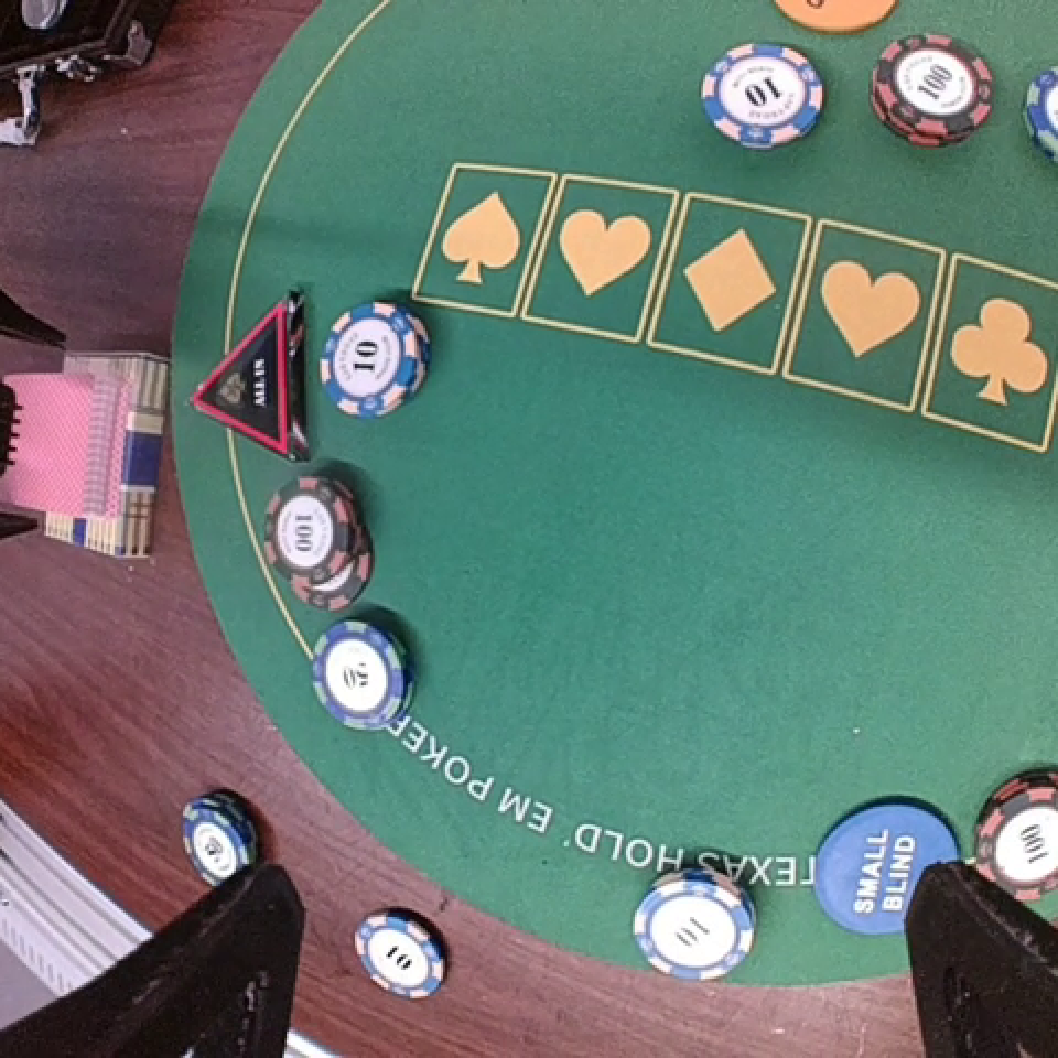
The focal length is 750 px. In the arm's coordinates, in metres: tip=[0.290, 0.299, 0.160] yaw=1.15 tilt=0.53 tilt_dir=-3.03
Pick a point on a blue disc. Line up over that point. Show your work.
Blue disc: at (873, 860)
Going straight down, the gripper lands at: (732, 709)
Offset right in the image ≈ 0.048 m
Offset up in the image ≈ -0.051 m
Image right, in the arm's axes = (cos(yaw), sin(yaw)) = (cos(1.15), sin(1.15)) = (0.408, 0.913)
Image up, in the arm's axes = (-sin(yaw), cos(yaw)) = (-0.913, 0.408)
Move = offset right · image right + offset up · image up = 0.048 · (0.408, 0.913) + (-0.051) · (-0.913, 0.408) = (0.066, 0.023) m
Target = tip + move = (0.290, 0.299) + (0.066, 0.023) = (0.356, 0.322) m
Distance to move = √(0.066² + 0.023²) = 0.070 m
Lined up before moving (within 0.02 m)? 0.070 ≥ 0.02, so no
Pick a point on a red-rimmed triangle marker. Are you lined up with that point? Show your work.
Red-rimmed triangle marker: at (252, 395)
Going straight down, the gripper lands at: (732, 709)
Offset right in the image ≈ -0.179 m
Offset up in the image ≈ 0.114 m
Image right, in the arm's axes = (cos(yaw), sin(yaw)) = (cos(1.15), sin(1.15)) = (0.408, 0.913)
Image up, in the arm's axes = (-sin(yaw), cos(yaw)) = (-0.913, 0.408)
Move = offset right · image right + offset up · image up = -0.179 · (0.408, 0.913) + 0.114 · (-0.913, 0.408) = (-0.177, -0.117) m
Target = tip + move = (0.290, 0.299) + (-0.177, -0.117) = (0.113, 0.182) m
Distance to move = √((-0.177)² + (-0.117)²) = 0.212 m
Lined up (within 0.02 m)? 0.212 ≥ 0.02, so no
